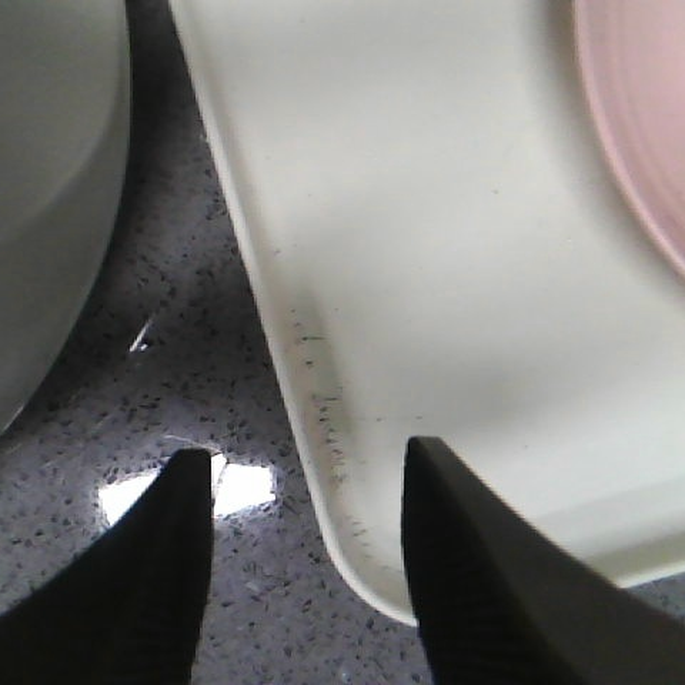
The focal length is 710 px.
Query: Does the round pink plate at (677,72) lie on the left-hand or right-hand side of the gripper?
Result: right
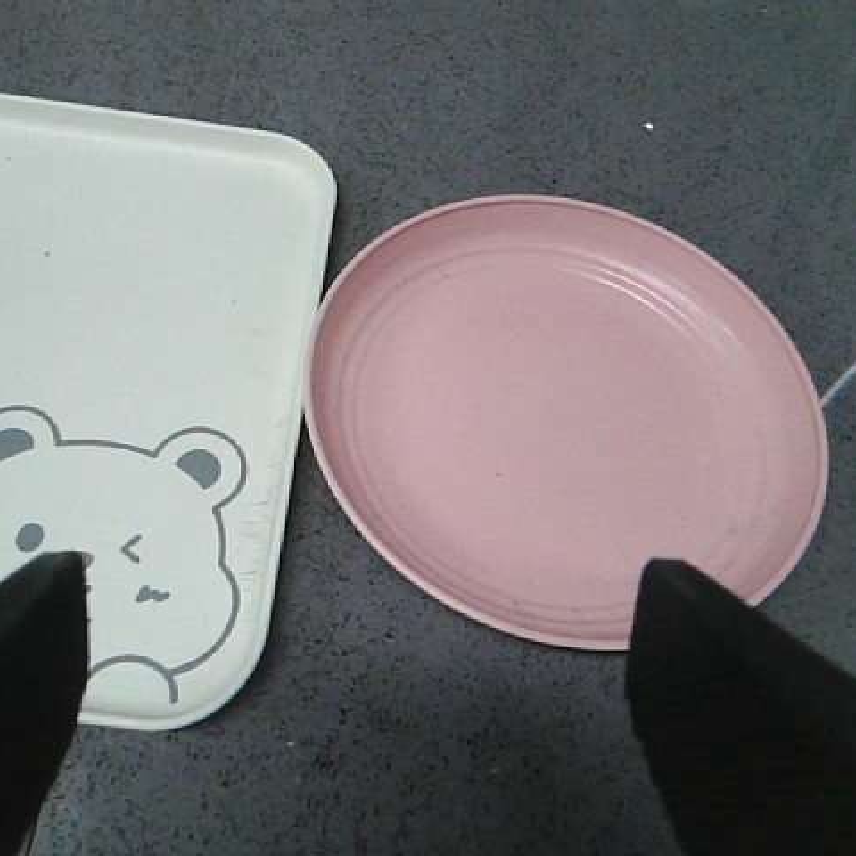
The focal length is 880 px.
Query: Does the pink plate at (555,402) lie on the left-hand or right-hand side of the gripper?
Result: right
